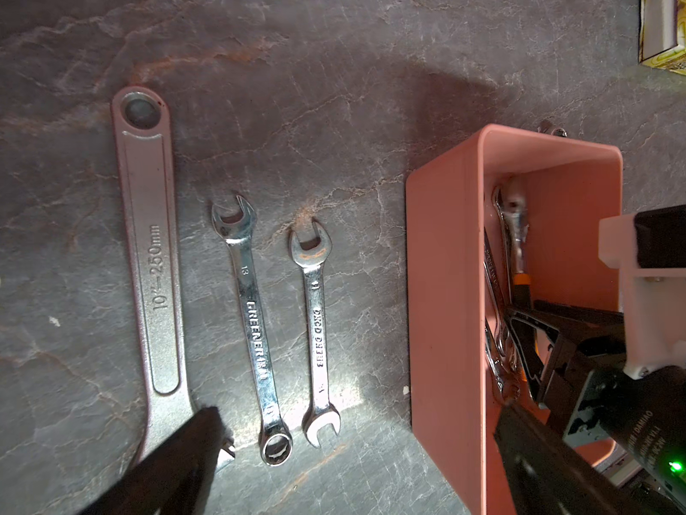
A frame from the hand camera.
the spot at column 366, row 352 camera depth: 22.9 centimeters
the large adjustable wrench at column 147, row 249 observed depth: 16.5 centimeters
point-to-point distance the spot at column 291, row 198–the large adjustable wrench at column 147, row 249: 8.7 centimeters
the spot at column 390, row 304 z-depth: 23.6 centimeters
distance the spot at column 390, row 304 to the spot at column 366, row 352: 4.0 centimeters
the spot at column 182, row 244 camera range: 17.9 centimeters
